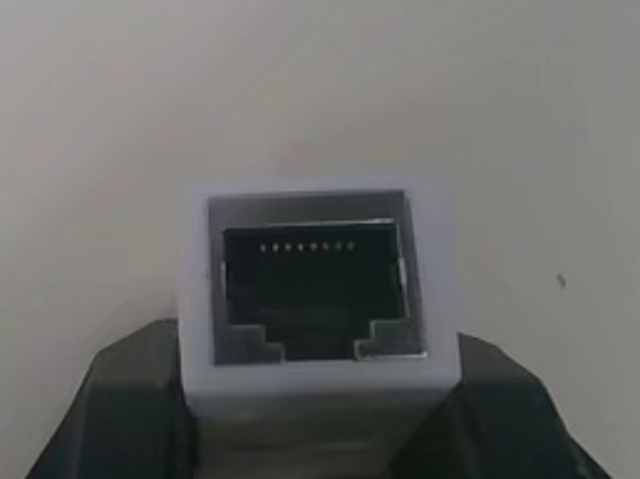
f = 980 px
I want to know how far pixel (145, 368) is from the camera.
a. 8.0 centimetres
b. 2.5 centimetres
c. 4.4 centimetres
a
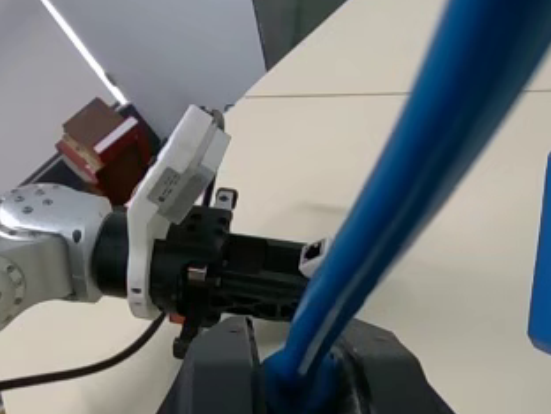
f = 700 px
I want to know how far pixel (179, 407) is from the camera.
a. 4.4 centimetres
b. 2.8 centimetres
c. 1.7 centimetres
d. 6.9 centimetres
d
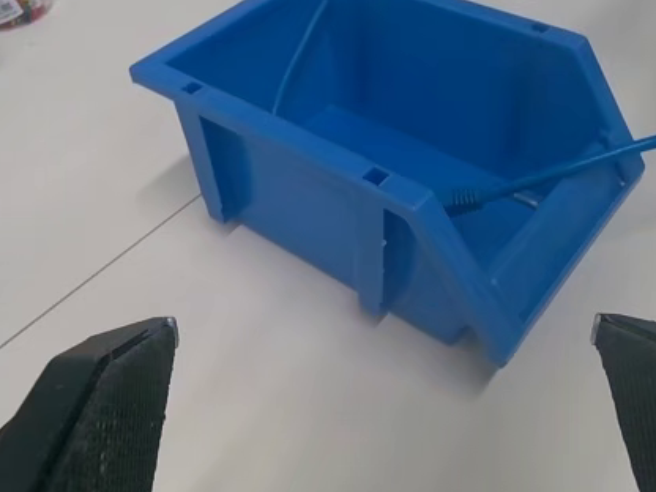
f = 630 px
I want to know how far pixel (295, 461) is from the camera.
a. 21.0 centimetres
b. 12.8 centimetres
a
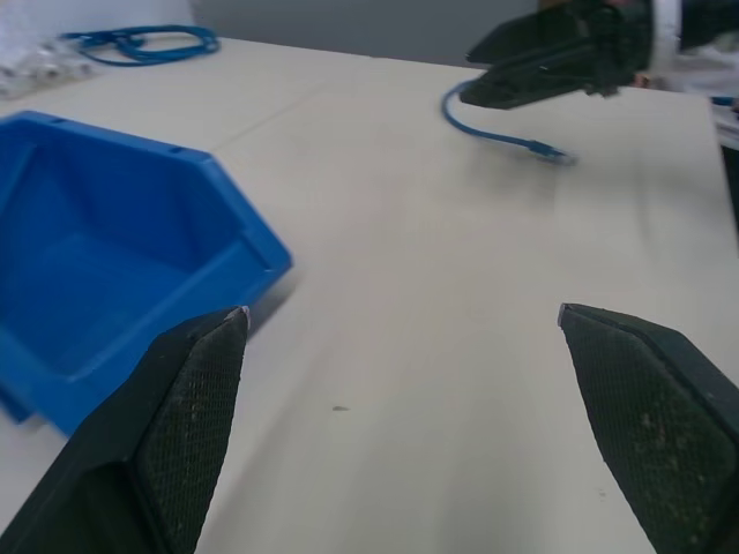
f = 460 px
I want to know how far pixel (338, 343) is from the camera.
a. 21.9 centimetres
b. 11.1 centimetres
a
